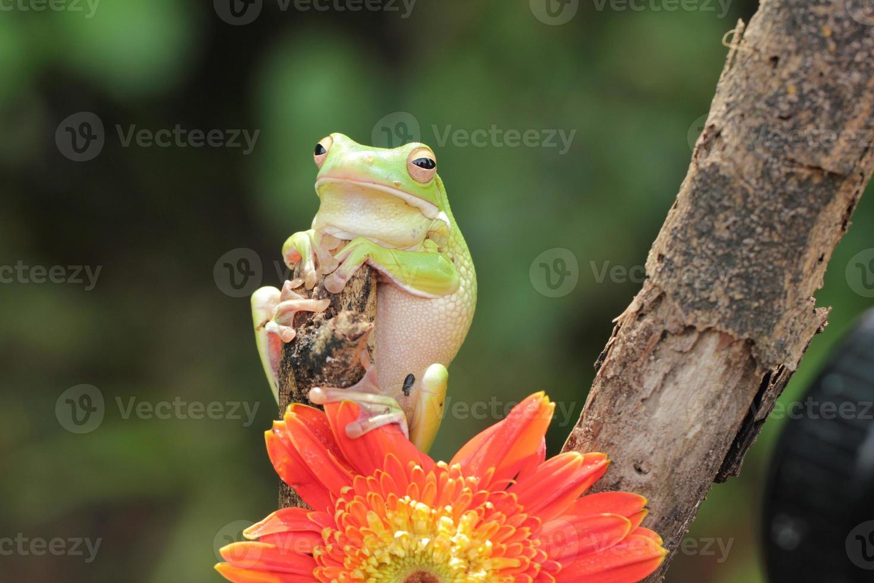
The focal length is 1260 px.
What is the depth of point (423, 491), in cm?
24.9
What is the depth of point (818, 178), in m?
0.238
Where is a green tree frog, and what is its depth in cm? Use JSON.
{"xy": [406, 288], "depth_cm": 28.0}
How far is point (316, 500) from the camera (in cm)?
25.6
